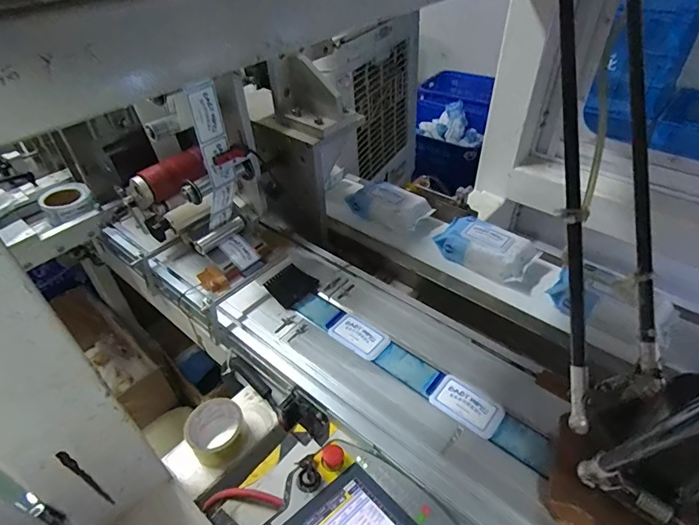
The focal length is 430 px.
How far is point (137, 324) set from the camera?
56.19 inches

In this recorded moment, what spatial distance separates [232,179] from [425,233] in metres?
0.429

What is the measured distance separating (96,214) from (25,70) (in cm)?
67.9

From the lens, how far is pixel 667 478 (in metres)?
0.403

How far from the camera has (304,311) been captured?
0.746 m

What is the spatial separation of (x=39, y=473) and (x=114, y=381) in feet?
3.888

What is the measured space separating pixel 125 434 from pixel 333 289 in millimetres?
416

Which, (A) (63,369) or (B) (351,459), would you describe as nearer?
(A) (63,369)

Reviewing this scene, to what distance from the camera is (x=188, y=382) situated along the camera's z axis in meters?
1.296

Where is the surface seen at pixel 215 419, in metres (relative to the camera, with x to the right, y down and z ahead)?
(-0.214, 0.250, 0.686)

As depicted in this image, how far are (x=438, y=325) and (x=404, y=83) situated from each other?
1.201 meters

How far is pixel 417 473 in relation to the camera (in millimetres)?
553

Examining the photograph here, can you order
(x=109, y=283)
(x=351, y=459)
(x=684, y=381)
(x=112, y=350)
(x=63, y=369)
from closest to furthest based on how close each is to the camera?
(x=63, y=369) → (x=684, y=381) → (x=351, y=459) → (x=109, y=283) → (x=112, y=350)

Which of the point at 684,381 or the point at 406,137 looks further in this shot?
the point at 406,137

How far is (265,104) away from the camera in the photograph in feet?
2.760

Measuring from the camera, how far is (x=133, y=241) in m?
0.936

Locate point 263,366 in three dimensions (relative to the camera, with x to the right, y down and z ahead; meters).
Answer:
(-0.146, 0.178, 0.733)

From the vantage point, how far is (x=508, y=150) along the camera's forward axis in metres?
1.056

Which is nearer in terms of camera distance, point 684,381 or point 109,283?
point 684,381

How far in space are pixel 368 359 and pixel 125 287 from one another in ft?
3.118

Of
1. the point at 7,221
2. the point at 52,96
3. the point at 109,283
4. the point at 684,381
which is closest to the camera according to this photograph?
the point at 52,96

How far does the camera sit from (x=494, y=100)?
3.343 feet

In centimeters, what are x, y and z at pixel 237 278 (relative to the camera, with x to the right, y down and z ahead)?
(-20.8, 2.9, 79.6)
